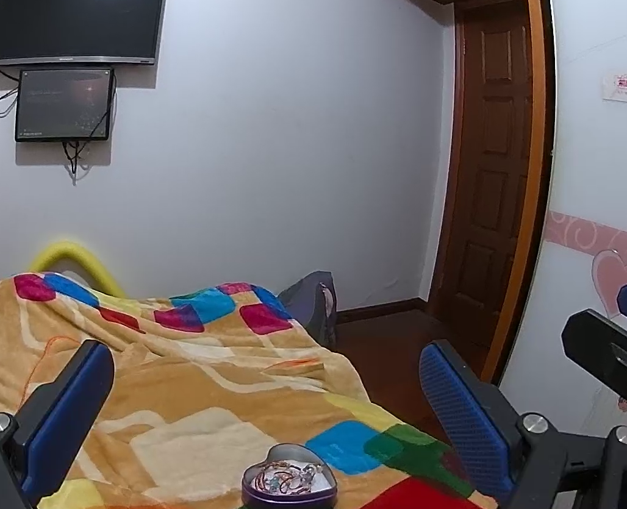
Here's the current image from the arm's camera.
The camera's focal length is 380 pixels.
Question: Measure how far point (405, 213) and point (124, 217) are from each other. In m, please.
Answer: 1.55 metres.

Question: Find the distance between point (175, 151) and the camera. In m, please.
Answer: 1.44 metres.

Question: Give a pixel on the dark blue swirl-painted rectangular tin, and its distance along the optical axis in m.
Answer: Not in the image.

